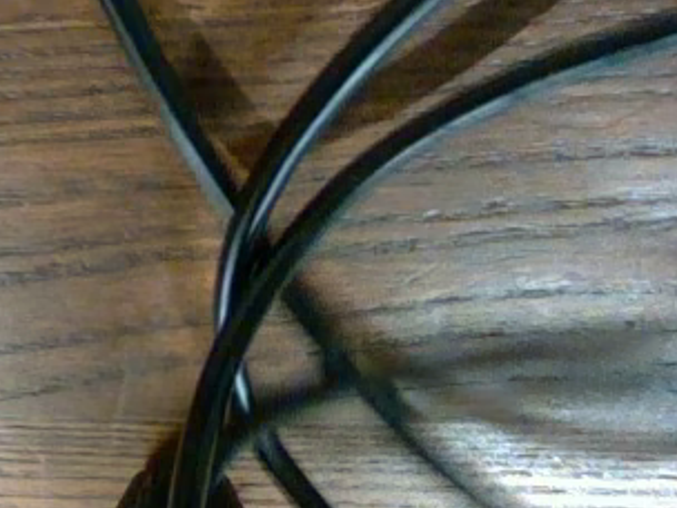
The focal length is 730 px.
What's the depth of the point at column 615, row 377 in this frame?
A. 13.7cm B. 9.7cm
B
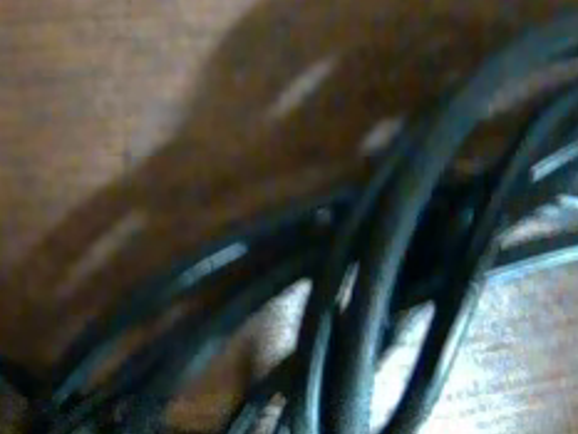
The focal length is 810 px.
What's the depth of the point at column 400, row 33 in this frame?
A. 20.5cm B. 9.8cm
B
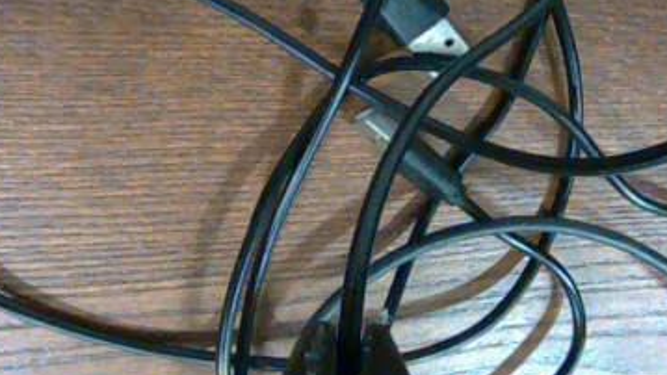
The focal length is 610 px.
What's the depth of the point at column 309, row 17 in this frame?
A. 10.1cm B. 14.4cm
B
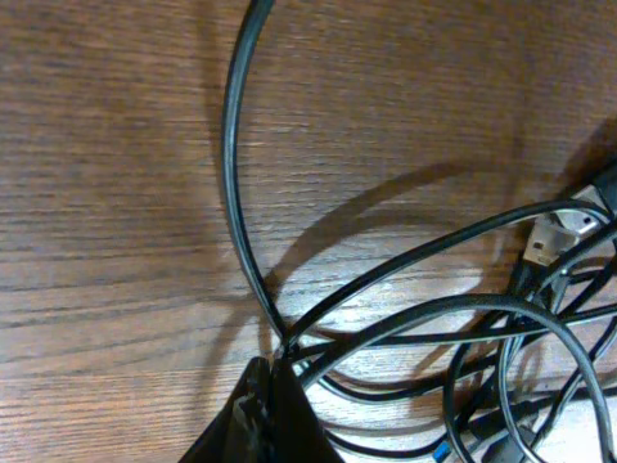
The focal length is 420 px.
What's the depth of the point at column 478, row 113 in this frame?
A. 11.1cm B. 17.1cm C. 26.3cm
A
